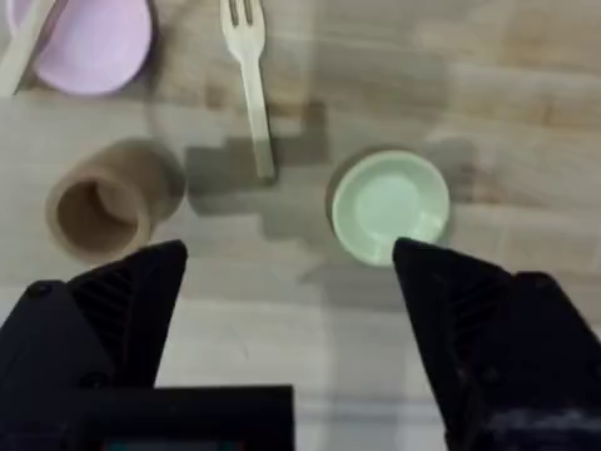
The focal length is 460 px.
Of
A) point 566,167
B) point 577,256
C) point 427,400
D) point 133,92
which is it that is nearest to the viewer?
point 133,92

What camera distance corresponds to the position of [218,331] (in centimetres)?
34.9

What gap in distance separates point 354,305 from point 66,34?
10.31 inches

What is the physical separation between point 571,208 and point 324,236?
0.584ft

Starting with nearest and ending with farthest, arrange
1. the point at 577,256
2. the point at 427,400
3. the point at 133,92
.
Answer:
1. the point at 133,92
2. the point at 577,256
3. the point at 427,400

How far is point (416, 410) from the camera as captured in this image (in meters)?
0.394

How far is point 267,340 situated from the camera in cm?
35.5

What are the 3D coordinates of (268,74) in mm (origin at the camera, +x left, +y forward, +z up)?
(20, 282, 94)

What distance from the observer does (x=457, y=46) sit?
0.939 ft

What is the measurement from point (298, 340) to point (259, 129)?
6.57 inches

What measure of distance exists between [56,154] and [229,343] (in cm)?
18.3

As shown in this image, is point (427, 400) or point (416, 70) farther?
point (427, 400)

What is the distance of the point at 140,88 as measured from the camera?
0.279 meters

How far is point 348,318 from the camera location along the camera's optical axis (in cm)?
35.4

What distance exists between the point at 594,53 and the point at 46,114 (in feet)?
1.140

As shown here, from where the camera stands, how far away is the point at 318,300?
346 millimetres

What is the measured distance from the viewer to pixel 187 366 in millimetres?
359

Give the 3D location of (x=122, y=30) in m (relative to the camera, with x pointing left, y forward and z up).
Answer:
(0.103, 0.260, 0.113)

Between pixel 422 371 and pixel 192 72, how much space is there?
0.289 meters

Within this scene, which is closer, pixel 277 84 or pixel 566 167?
pixel 277 84

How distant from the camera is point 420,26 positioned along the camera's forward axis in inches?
11.03

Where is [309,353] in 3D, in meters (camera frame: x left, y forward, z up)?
(-0.007, 0.364, -0.101)
